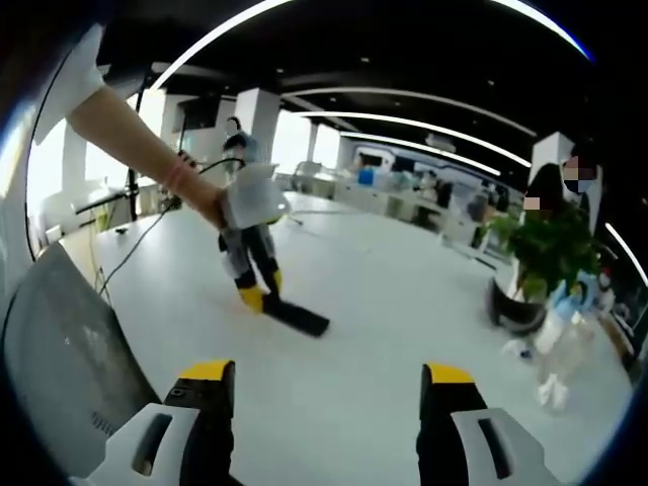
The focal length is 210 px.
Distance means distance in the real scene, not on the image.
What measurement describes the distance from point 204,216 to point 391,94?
12.753 feet

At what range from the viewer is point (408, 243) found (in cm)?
75.7

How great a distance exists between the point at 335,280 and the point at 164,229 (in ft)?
1.82

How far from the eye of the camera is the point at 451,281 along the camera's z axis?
517mm

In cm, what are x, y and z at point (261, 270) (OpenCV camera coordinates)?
(-10.2, 1.6, 33.1)

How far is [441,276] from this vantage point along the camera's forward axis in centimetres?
53.8

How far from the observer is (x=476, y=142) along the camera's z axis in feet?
10.46

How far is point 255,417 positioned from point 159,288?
11.37 inches

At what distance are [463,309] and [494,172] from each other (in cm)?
536.3

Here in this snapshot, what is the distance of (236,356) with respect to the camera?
0.23 m

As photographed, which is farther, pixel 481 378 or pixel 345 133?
pixel 345 133

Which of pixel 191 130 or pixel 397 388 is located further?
pixel 191 130

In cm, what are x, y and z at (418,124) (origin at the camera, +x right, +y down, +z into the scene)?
(198.0, -291.6, 355.9)

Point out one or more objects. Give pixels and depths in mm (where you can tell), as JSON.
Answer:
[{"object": "remote", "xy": [301, 319], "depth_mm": 304}, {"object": "plant pot", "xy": [515, 309]}, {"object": "white bottle", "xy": [555, 349]}]

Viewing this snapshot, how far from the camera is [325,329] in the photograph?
11.78 inches

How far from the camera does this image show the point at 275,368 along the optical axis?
0.753 ft

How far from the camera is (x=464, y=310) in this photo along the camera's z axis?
1.303ft

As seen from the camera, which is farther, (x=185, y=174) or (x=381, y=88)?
(x=381, y=88)
